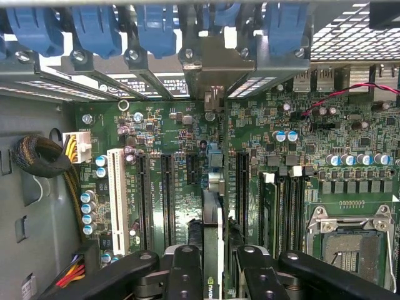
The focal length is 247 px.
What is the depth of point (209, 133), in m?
0.202
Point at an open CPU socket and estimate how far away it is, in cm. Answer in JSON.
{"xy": [354, 240], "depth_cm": 21.1}
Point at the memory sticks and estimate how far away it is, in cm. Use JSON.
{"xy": [271, 213], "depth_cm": 20.5}
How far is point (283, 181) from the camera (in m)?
0.204
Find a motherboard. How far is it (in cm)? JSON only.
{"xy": [280, 156], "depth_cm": 20.3}
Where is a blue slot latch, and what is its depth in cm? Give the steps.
Location: (150, 28)
Edge pixels: (138, 33), (173, 29)
Size in pixels = sqrt((173 - 138)^2 + (33 - 29)^2) = 35 px
True size: about 1.1 cm
Distance = focal length * true size / size in pixels = 247 * 1.1 / 35 = 7.8 cm
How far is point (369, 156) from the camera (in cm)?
20.1
